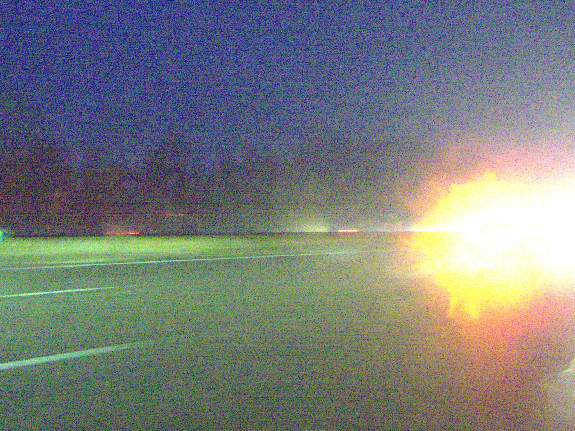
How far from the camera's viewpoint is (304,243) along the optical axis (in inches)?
627

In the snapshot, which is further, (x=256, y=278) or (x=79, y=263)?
(x=79, y=263)

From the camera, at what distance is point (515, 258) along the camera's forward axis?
44.3 ft

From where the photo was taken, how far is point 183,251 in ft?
42.5

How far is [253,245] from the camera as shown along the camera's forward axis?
14.6 m

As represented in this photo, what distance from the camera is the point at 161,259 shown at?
38.6 feet

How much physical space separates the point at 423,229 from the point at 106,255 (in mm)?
16582

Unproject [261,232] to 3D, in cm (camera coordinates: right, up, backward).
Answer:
(-111, -68, -1488)

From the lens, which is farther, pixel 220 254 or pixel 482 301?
pixel 220 254

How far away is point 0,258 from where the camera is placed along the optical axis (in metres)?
10.0

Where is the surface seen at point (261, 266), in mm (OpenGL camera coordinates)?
(-758, -1437, -10272)

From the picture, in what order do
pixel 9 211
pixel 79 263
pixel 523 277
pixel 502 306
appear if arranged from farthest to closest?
pixel 9 211, pixel 79 263, pixel 523 277, pixel 502 306

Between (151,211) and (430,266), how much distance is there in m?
33.5

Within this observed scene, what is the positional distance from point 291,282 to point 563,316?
16.1 ft

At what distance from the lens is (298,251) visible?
49.0 ft

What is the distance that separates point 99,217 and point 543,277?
36.5m

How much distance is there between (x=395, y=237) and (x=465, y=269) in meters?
8.40

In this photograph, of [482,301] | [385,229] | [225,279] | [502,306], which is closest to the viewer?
[502,306]

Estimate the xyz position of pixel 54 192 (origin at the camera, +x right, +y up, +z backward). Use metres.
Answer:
(-21.78, 2.09, -32.70)

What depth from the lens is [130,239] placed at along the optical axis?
12.2 meters

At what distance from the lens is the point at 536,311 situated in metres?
5.98

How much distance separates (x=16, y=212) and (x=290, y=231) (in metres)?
31.0

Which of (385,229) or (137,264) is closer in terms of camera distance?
(137,264)
